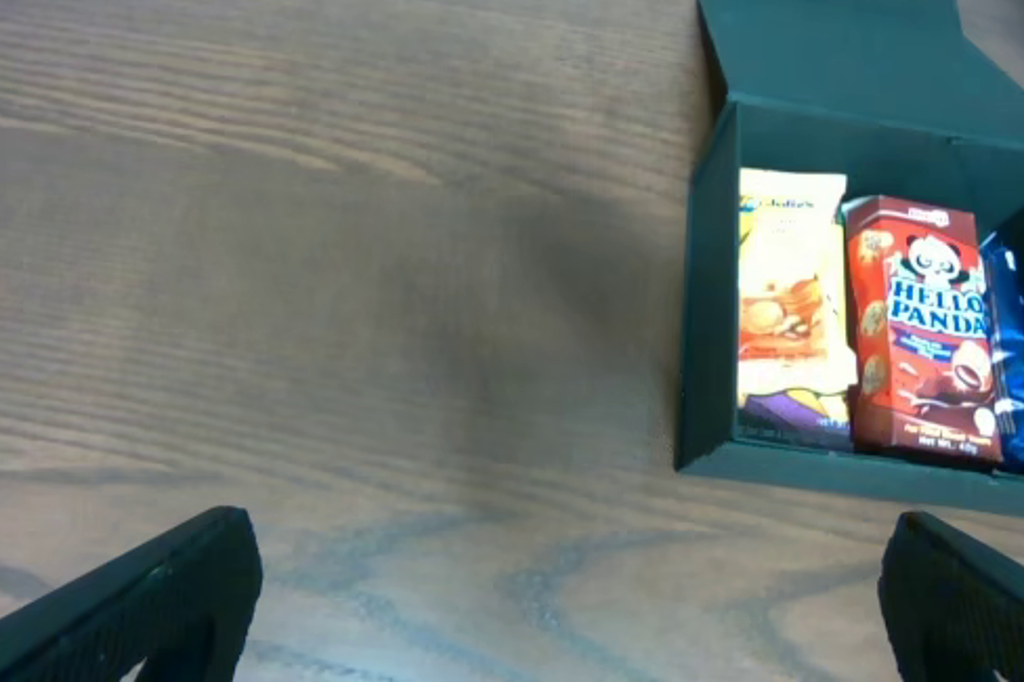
(1) Edge to edge, how wide is the Hello Panda box at (x=918, y=271)? Round it. Spell it out.
Solution: seven centimetres
